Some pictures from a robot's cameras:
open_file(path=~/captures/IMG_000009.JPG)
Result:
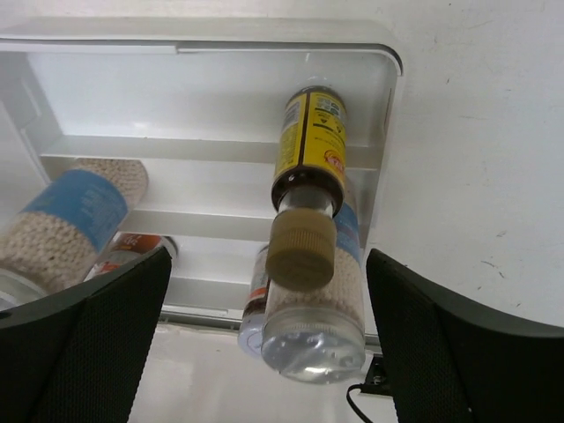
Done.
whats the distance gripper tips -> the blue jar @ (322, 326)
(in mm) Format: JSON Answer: {"value_mm": 53}
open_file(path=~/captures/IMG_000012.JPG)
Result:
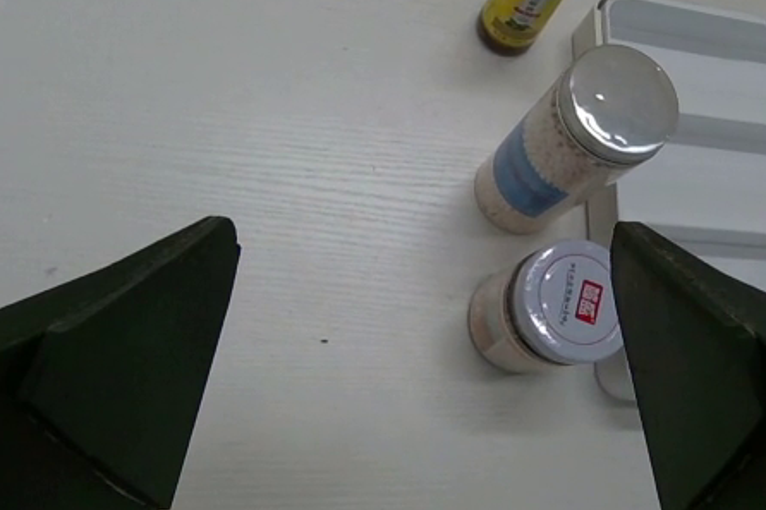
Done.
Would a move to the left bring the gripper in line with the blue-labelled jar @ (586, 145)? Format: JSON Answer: {"value": false}
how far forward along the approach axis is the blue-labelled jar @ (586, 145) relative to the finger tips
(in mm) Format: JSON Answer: {"value_mm": 119}
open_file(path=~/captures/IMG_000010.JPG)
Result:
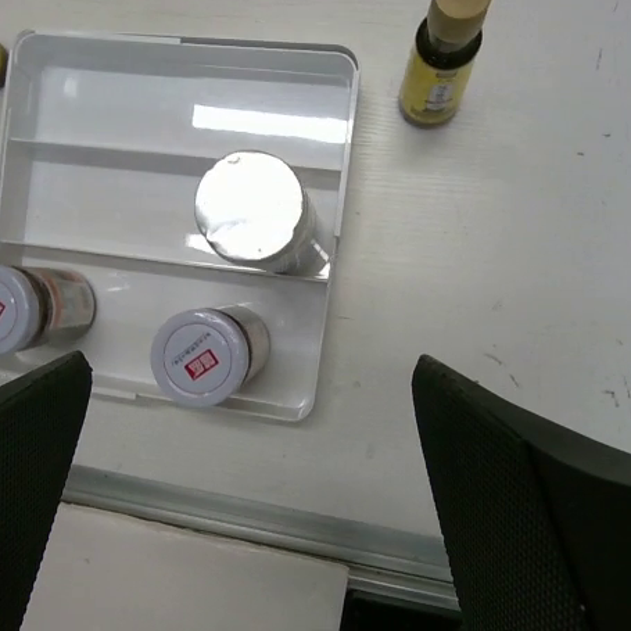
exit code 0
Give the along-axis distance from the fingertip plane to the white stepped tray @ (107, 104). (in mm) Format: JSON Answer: {"value_mm": 326}
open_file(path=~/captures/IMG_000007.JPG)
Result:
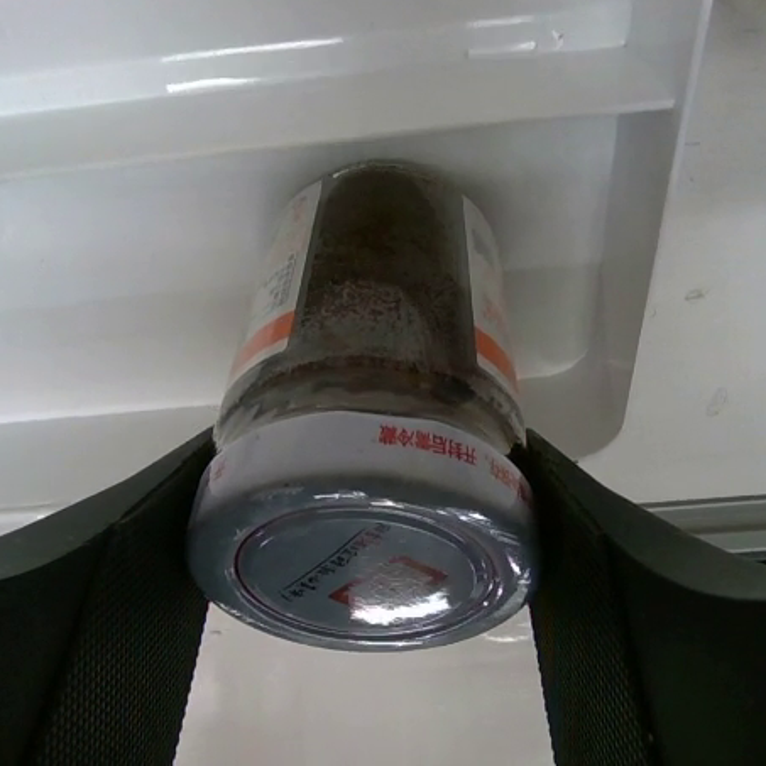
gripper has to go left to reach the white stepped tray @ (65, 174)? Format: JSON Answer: {"value": true}
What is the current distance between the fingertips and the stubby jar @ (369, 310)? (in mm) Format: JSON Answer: {"value_mm": 37}
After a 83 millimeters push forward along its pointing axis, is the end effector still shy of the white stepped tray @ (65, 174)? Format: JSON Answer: {"value": false}
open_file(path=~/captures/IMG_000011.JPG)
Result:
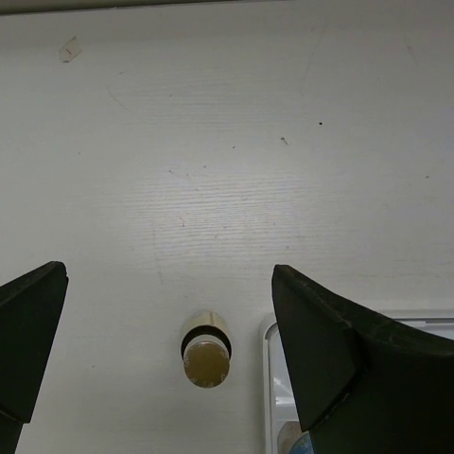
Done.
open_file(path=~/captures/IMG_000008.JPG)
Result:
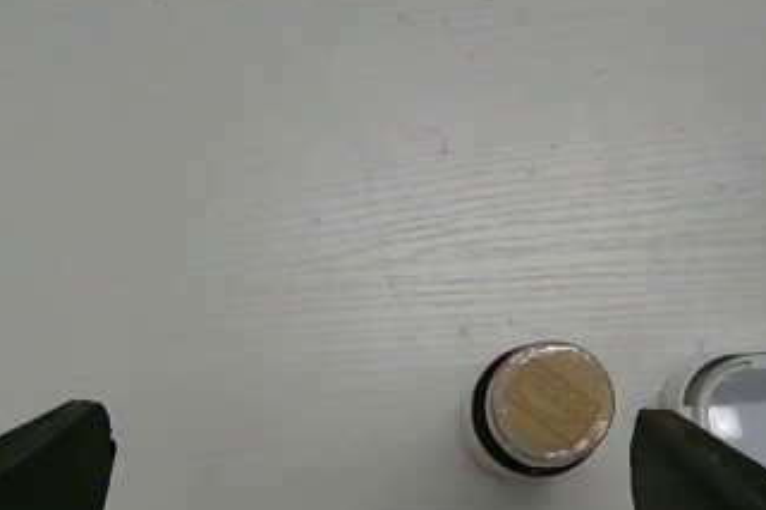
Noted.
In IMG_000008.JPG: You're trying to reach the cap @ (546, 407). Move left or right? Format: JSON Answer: {"value": "right"}
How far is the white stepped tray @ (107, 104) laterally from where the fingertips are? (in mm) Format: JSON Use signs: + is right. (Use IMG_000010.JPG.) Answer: {"right_mm": -131}
